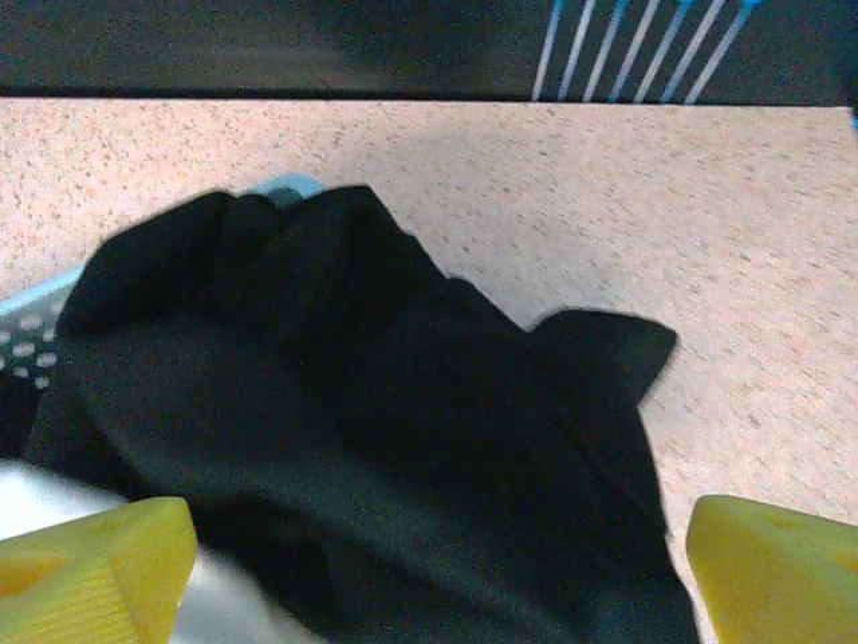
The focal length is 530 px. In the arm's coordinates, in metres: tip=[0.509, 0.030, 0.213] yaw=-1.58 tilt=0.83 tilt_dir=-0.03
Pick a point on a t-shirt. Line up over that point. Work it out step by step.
T-shirt: pixel (377, 444)
Going straight down, the gripper lands at: (436, 524)
Offset right in the image ≈ -0.014 m
Offset up in the image ≈ 0.019 m
Image right, in the arm's axes = (cos(yaw), sin(yaw)) = (cos(-1.58), sin(-1.58)) = (-0.009, -1.000)
Image up, in the arm's axes = (-sin(yaw), cos(yaw)) = (1.000, -0.009)
Move = offset right × image right + offset up × image up = -0.014 × (-0.009, -1.000) + 0.019 × (1.000, -0.009) = (0.019, 0.014) m
Target = tip + move = (0.509, 0.030) + (0.019, 0.014) = (0.528, 0.044) m
Length of the move = √(0.019² + 0.014²) = 0.024 m
Already lined up (within 0.02 m)? 0.024 ≥ 0.02, so no
